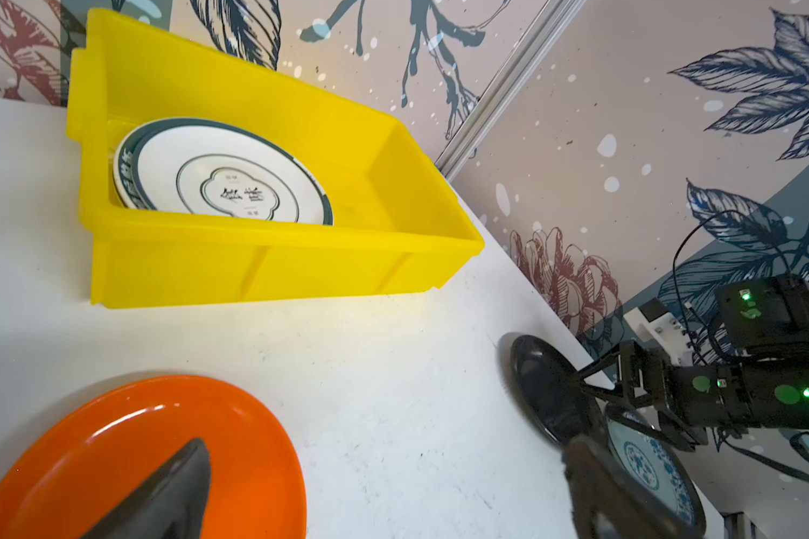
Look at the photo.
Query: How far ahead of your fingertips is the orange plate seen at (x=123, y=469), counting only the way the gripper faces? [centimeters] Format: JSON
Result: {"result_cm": 6.5}
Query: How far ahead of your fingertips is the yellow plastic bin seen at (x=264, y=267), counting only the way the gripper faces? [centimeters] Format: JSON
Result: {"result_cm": 18.5}
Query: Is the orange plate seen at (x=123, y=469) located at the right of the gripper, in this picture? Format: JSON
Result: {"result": false}
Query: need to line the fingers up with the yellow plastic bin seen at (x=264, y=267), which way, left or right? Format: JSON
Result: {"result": "left"}
